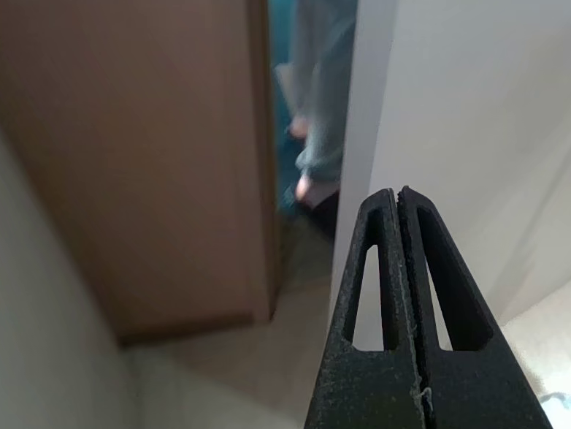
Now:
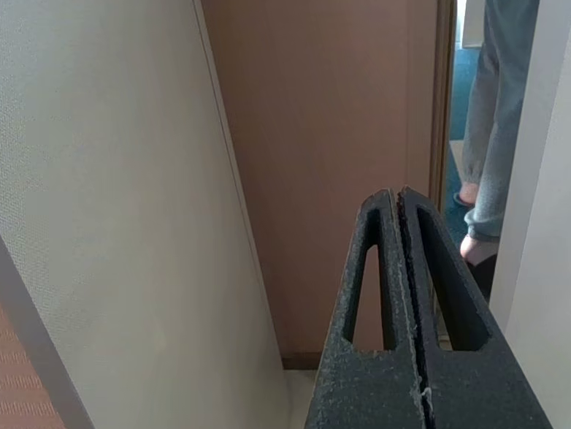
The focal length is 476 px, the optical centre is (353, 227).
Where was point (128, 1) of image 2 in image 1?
out of view
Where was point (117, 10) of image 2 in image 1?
out of view
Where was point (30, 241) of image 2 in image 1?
out of view
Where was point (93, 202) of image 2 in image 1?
out of view
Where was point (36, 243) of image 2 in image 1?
out of view
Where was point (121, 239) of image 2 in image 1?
out of view
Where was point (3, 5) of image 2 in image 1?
out of view
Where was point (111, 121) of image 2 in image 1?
out of view
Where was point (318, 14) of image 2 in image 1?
out of view
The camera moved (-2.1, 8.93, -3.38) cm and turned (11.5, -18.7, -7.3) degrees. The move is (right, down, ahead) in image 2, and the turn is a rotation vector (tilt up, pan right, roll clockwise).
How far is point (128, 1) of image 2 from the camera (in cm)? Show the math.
Same point in image 1: out of view, so can't triangulate
Estimated depth: about 42.2 cm
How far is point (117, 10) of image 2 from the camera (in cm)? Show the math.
Same point in image 1: out of view, so can't triangulate
Estimated depth: about 39.9 cm
